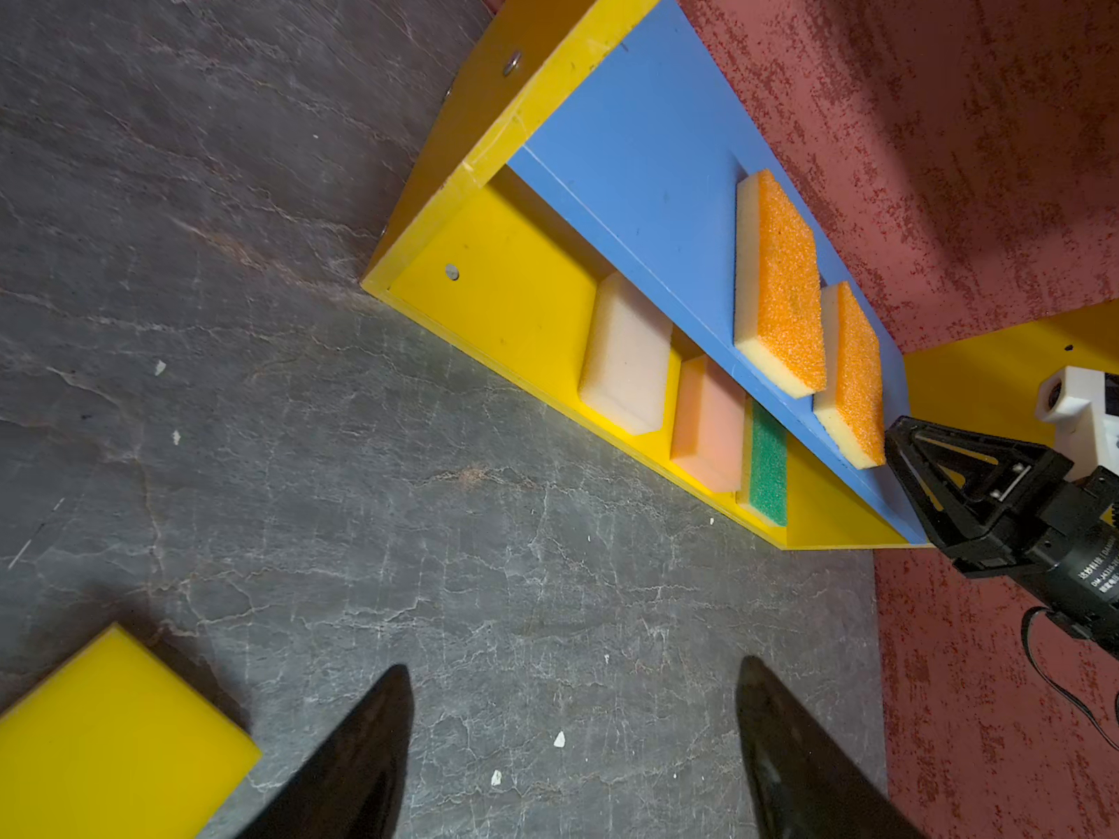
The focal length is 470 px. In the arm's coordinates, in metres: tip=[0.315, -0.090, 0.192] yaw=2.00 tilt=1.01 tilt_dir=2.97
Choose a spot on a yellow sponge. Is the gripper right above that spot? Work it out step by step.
Yellow sponge: pixel (77, 734)
Where the gripper would land: (304, 626)
Offset right in the image ≈ -0.069 m
Offset up in the image ≈ -0.024 m
Image right, in the arm's axes = (cos(yaw), sin(yaw)) = (cos(2.00), sin(2.00)) = (-0.416, 0.909)
Image up, in the arm's axes = (-sin(yaw), cos(yaw)) = (-0.909, -0.416)
Move = offset right · image right + offset up · image up = -0.069 · (-0.416, 0.909) + (-0.024) · (-0.909, -0.416) = (0.051, -0.053) m
Target = tip + move = (0.315, -0.090) + (0.051, -0.053) = (0.366, -0.143) m
Length of the move = √(0.051² + (-0.053)²) = 0.074 m
Lined up (within 0.02 m)? 0.074 ≥ 0.02, so no
